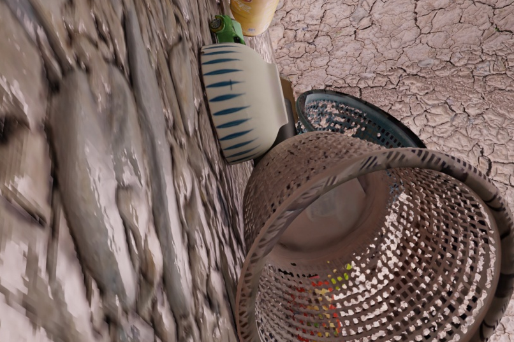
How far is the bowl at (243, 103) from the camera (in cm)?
56.1
